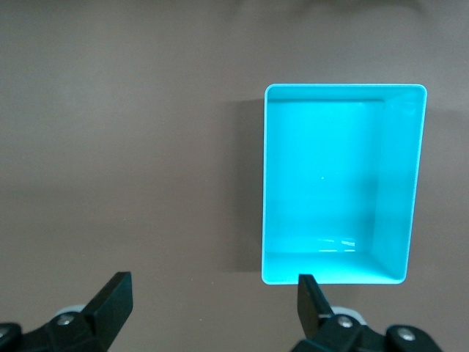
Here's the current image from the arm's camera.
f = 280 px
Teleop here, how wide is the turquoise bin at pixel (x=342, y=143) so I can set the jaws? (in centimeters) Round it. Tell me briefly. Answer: To fit around the turquoise bin at pixel (x=342, y=143), the fingers should spread 25 cm.
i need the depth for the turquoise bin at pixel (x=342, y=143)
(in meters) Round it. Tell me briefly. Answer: The turquoise bin at pixel (x=342, y=143) sits 0.53 m from the camera.
